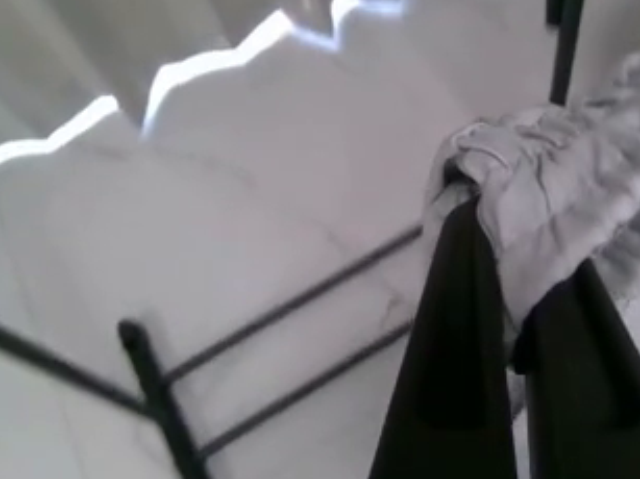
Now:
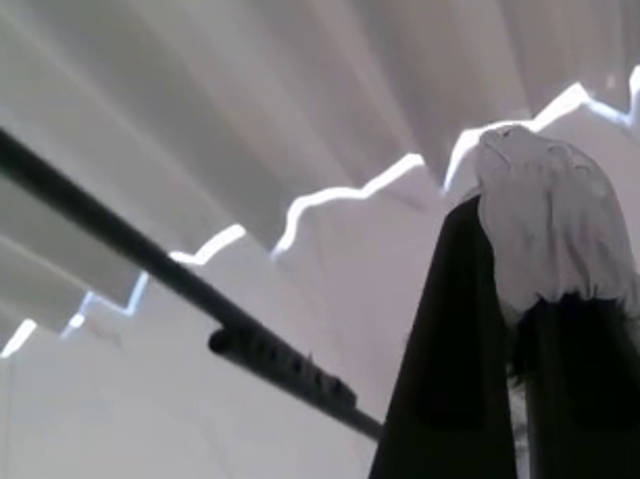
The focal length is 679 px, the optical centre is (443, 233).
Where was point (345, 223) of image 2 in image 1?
[29, 182]
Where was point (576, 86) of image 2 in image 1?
[277, 13]
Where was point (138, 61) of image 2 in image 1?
out of view
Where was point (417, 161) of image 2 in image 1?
[112, 104]
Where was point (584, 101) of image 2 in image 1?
[289, 29]
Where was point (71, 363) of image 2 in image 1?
out of view
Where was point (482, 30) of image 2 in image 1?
out of view
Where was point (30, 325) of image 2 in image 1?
out of view
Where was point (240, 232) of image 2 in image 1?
out of view
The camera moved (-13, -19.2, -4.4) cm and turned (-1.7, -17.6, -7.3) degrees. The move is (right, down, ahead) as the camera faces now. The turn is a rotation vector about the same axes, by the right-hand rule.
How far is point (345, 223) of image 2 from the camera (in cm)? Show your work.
In image 1: (29, 182)
Lens distortion: small
Corrected for the turn = (29, 182) rotated by (1.7, 17.6, 7.3) degrees = (285, 135)
Parallax in y = 135 - 223 = -88 px
Pixels from centre = 135 - 233 = -98 px
Depth = (focal length × move down - pixels from centre × move ahead) / parallax = (679 × (-19.2) - (-98) × (-4.4)) / (-88) = (-13036.8 - 431.2) / (-88) = -13468 / (-88) = 153.0 cm
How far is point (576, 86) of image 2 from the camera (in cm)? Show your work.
In image 1: (277, 13)
Lens distortion: small
Corrected for the turn = (277, 13) rotated by (1.7, 17.6, 7.3) degrees = (518, -11)
Parallax in y = -11 - 86 = -97 px
Pixels from centre = -11 - 233 = -244 px
Depth = (focal length × move down - pixels from centre × move ahead) / parallax = (679 × (-19.2) - (-244) × (-4.4)) / (-97) = (-13036.8 - 1073.6) / (-97) = -14110.4 / (-97) = 145.5 cm
